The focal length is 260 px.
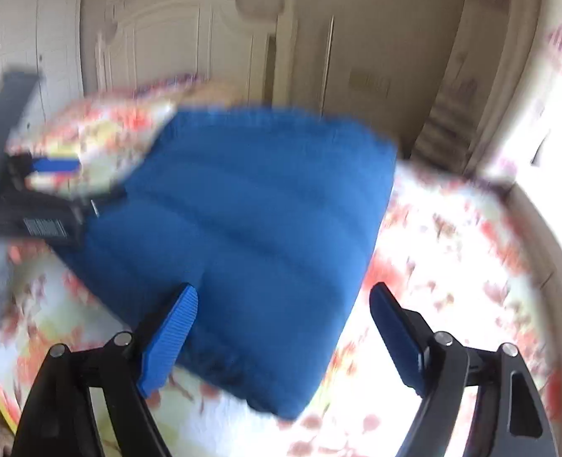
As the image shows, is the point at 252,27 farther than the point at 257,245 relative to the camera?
Yes

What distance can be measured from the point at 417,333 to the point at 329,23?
3.800 ft

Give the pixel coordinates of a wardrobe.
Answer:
(17,41)

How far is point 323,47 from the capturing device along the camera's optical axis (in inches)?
35.10

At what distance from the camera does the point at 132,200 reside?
148mm

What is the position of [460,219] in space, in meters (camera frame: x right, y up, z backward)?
(0.273, 0.012, -0.325)

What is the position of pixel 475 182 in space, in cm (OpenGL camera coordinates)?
(37.4, 8.6, -38.8)

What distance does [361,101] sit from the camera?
98.8 cm

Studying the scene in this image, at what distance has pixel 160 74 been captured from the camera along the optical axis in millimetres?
1192

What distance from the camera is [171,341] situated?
0.08m

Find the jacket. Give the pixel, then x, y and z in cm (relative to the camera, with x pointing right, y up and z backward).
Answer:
(251, 237), at (-1.5, -0.5, -13.2)

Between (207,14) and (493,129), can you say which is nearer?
(493,129)

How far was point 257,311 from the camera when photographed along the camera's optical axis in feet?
0.36

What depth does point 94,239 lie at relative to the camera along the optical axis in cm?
12.7

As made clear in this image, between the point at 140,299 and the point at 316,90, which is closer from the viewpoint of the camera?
the point at 140,299

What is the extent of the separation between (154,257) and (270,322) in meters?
0.07

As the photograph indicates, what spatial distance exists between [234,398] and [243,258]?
0.11m

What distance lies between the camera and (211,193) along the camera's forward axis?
150 mm

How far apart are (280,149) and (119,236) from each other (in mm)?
132
